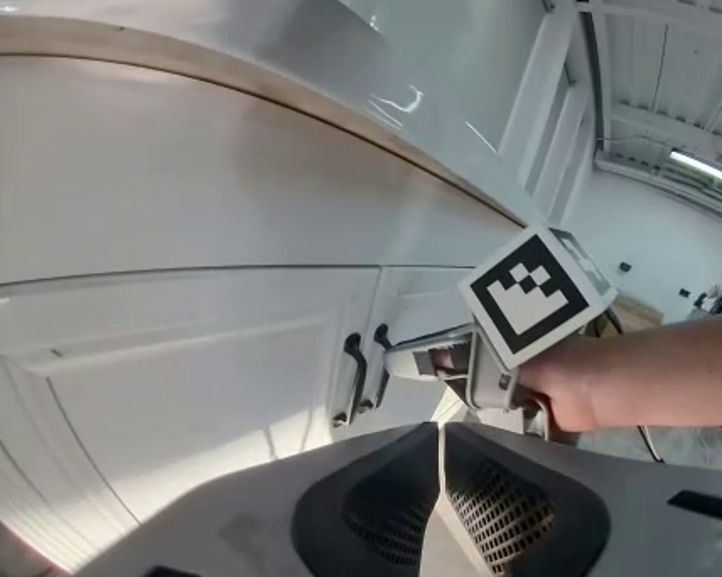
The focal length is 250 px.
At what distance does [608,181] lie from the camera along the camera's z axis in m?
2.488

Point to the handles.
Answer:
(361, 370)

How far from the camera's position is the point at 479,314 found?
0.149 meters

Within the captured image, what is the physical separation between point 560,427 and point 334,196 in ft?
0.759

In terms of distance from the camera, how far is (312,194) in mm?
160

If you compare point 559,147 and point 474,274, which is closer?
point 474,274

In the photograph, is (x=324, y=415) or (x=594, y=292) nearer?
(x=594, y=292)

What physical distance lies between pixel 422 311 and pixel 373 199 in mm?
167

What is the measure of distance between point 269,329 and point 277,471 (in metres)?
0.120

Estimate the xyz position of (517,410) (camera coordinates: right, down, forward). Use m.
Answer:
(0.107, 0.089, 0.146)

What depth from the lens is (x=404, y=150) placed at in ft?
0.561

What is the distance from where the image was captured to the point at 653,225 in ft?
6.726

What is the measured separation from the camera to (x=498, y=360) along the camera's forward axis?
141mm

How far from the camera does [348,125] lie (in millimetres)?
142

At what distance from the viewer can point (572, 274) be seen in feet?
0.372

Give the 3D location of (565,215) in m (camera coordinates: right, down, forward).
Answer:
(2.311, -0.909, 2.272)

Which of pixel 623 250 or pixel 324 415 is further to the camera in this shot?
pixel 623 250

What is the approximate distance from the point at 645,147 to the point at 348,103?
439.3 cm
